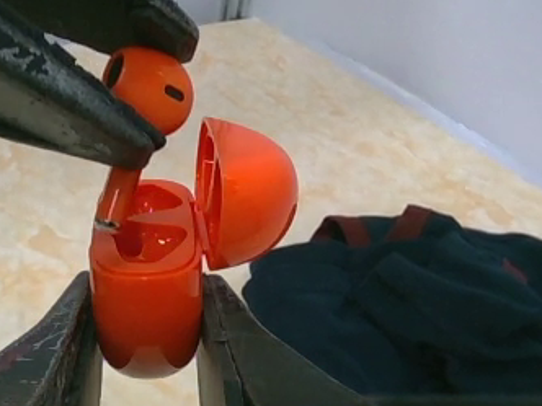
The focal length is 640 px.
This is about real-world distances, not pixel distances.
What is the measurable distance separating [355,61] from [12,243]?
0.527 meters

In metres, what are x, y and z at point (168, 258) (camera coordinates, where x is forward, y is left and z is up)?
(0.111, 0.018, -0.010)

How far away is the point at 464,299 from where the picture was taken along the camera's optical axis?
15.06 inches

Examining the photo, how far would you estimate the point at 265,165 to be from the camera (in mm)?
113

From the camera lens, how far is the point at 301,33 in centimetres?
89.1

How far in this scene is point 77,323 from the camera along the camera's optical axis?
0.108 meters

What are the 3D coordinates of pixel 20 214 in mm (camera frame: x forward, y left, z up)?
(481, 197, -9)

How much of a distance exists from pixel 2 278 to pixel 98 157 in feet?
1.185

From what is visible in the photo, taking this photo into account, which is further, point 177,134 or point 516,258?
point 177,134

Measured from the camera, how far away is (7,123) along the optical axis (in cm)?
9.9

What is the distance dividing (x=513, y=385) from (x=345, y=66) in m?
0.525

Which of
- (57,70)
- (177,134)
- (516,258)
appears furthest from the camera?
(177,134)

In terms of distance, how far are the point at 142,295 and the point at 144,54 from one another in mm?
41

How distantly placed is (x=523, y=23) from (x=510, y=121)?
9.9 cm

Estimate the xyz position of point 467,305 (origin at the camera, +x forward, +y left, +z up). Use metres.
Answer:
(0.382, -0.110, -0.058)

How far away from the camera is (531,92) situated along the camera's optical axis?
2.222 feet

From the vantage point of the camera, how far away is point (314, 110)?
72.0cm

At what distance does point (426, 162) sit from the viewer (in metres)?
0.671

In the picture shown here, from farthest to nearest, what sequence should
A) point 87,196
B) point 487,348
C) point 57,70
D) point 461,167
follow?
point 461,167 → point 87,196 → point 487,348 → point 57,70

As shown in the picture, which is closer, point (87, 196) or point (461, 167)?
point (87, 196)

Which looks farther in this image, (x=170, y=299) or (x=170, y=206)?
(x=170, y=206)

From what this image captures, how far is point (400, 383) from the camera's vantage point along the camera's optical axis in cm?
38.8

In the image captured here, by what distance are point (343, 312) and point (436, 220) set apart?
112 millimetres
